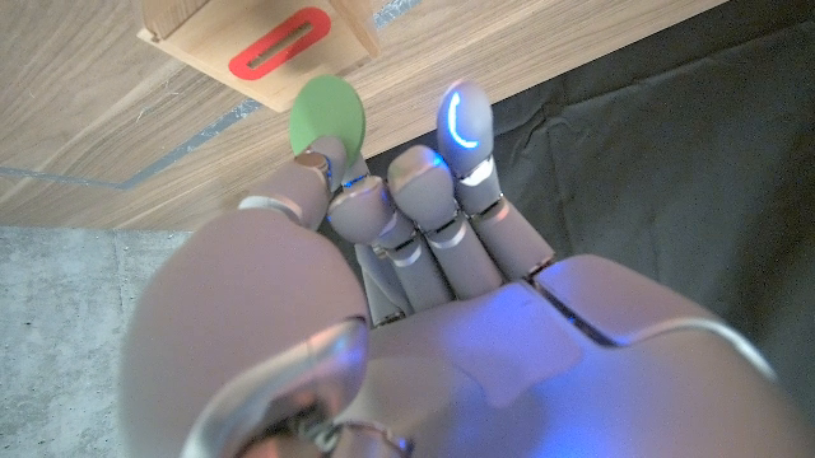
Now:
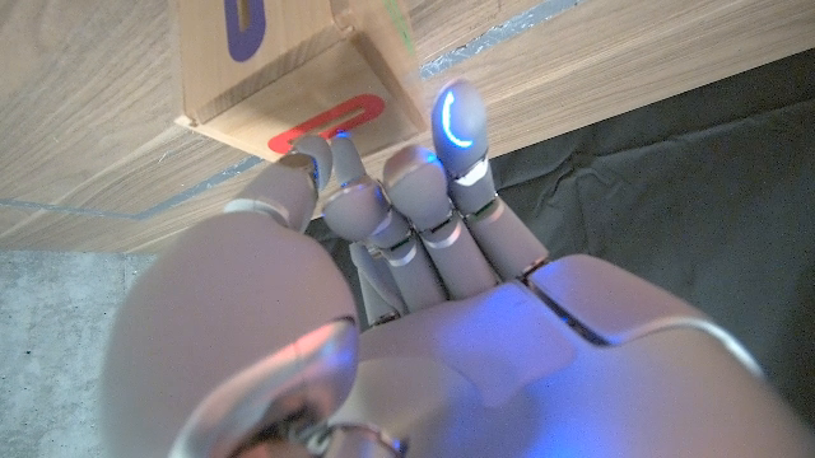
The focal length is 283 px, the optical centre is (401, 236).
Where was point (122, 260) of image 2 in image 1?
[113, 236]
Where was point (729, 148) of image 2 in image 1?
[688, 88]
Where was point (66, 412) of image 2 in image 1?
[71, 379]
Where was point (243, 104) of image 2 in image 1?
[199, 16]
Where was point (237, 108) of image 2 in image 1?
[194, 21]
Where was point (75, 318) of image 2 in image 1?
[71, 292]
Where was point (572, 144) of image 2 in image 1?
[543, 94]
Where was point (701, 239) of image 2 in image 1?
[662, 178]
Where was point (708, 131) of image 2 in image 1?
[670, 74]
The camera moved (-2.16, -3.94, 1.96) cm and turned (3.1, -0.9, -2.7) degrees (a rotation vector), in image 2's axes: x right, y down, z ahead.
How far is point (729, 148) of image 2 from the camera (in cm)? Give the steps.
Same point in image 1: (688, 88)
Lens distortion: small, but non-square pixels can throw off triangulation
Depth ~ 36.9 cm
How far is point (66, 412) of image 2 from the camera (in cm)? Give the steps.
Same point in image 1: (71, 379)
Lens distortion: small, but non-square pixels can throw off triangulation
Depth ~ 46.4 cm
